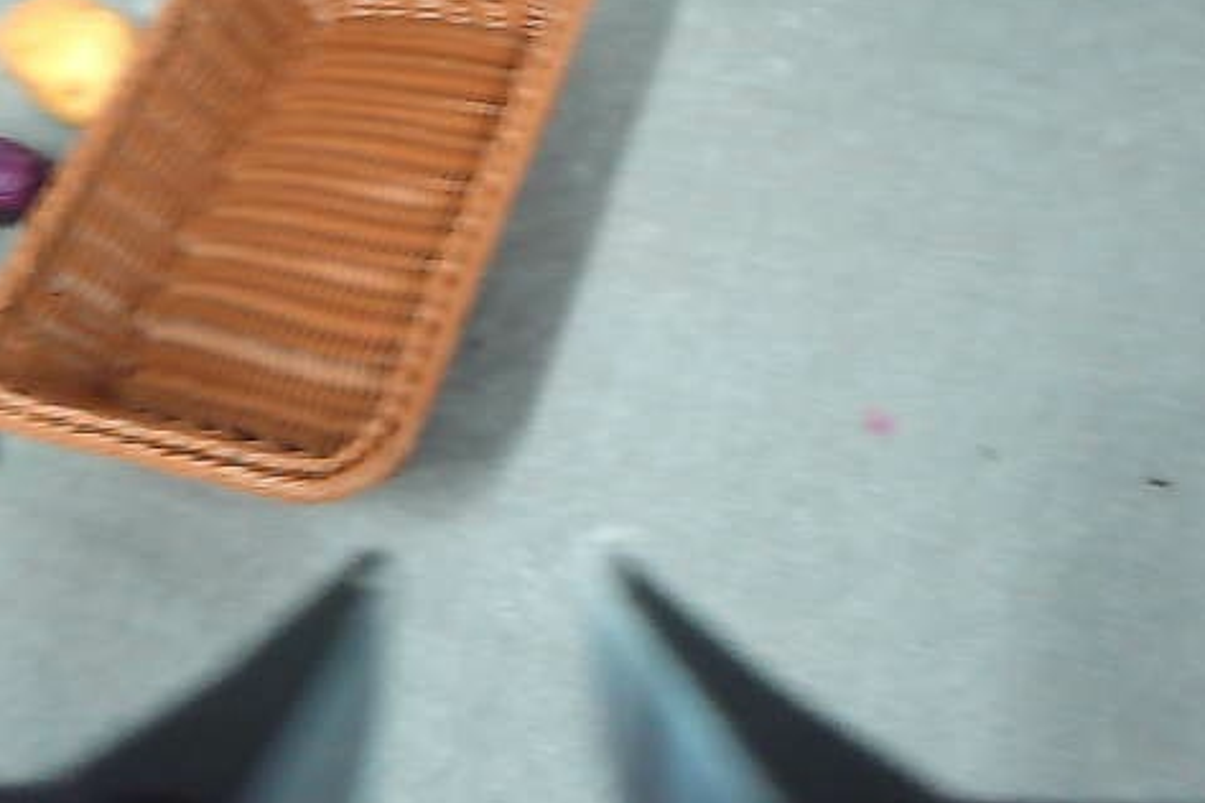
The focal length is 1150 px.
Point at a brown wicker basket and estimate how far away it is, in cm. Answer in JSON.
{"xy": [228, 302], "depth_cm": 49.6}
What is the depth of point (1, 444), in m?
0.486
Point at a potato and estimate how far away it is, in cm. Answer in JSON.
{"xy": [64, 47], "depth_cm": 52.7}
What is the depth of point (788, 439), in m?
0.411
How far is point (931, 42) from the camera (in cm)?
48.4
